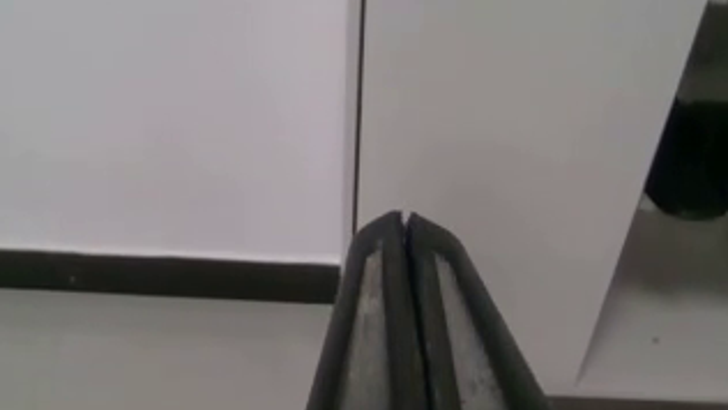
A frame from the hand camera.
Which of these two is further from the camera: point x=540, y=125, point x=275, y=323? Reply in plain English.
I'd go with point x=275, y=323.
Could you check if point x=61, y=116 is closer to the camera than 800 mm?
no
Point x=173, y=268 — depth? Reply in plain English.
About 1098 mm from the camera.
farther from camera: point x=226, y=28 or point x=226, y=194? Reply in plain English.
Point x=226, y=194 is farther.
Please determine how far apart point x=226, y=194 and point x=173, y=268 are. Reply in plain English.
Just about 155 mm.
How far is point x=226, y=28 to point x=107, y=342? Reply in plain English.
Somewhere around 485 mm.
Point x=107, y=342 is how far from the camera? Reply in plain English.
1061 mm, roughly.
